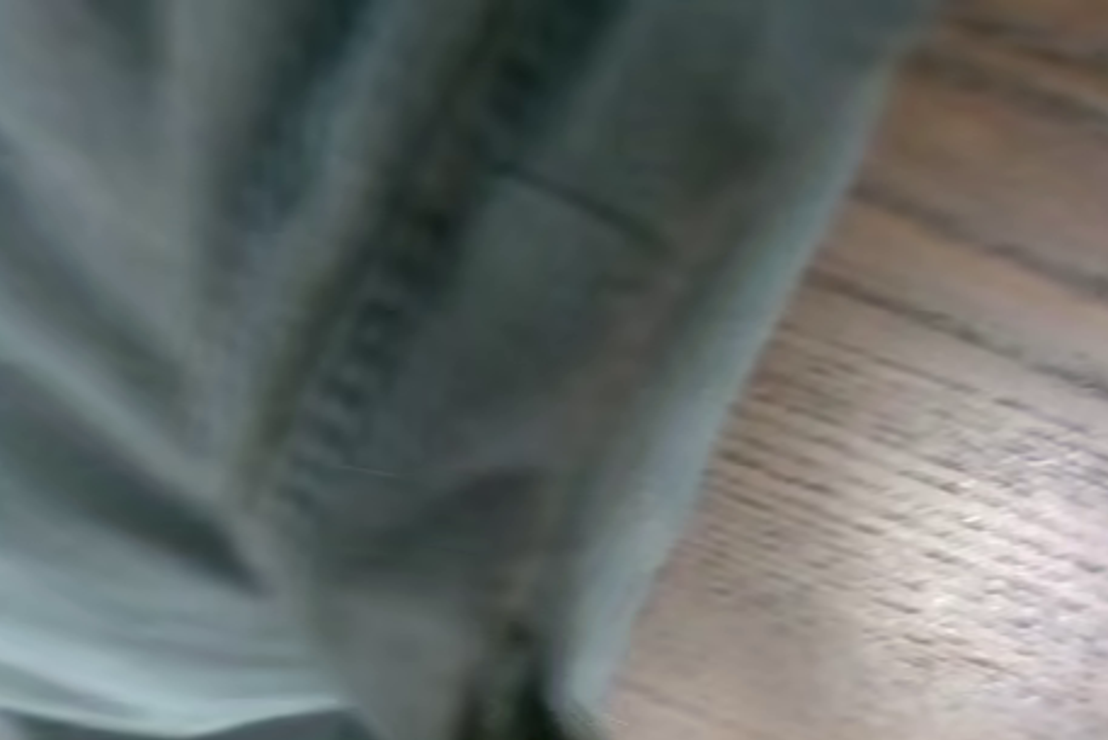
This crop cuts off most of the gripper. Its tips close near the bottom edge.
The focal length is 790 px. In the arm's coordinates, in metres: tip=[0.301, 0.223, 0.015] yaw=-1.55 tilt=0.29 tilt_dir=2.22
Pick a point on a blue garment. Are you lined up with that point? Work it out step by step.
Blue garment: pixel (241, 304)
Where the gripper would land: (496, 623)
Gap right in the image ~ -0.032 m
Gap up in the image ~ 0.043 m
Image right, in the arm's axes = (cos(yaw), sin(yaw)) = (cos(-1.55), sin(-1.55)) = (0.021, -1.000)
Image up, in the arm's axes = (-sin(yaw), cos(yaw)) = (1.000, 0.021)
Move = gap right * image right + gap up * image up = -0.032 * (0.021, -1.000) + 0.043 * (1.000, 0.021) = (0.042, 0.033) m
New position = tip + move = (0.301, 0.223) + (0.042, 0.033) = (0.343, 0.256) m
Distance to move = sqrt(0.042**2 + 0.033**2) = 0.053 m
Lined up (within 0.02 m)? 0.053 >= 0.02, so no
